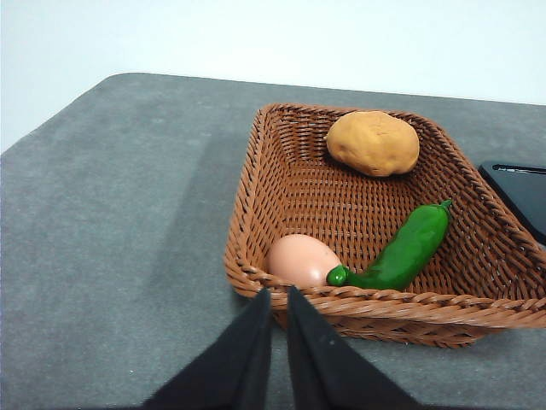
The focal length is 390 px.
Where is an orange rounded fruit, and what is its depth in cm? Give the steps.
Pixel: (372, 143)
Edges: (333, 124), (417, 162)
Size in pixels = √((417 − 333)² + (162 − 124)²) = 92 px
Real size ≈ 9.3 cm
Depth = focal length × real size / size in pixels = 390 × 9.3 / 92 = 39.4 cm
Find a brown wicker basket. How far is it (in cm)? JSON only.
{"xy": [255, 196], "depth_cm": 27.5}
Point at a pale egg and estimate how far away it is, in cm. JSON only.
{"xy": [301, 260], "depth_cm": 24.4}
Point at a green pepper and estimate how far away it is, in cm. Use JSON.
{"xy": [402, 251], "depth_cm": 27.3}
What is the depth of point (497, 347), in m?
0.26
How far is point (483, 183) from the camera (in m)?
0.31
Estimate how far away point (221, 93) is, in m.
0.65
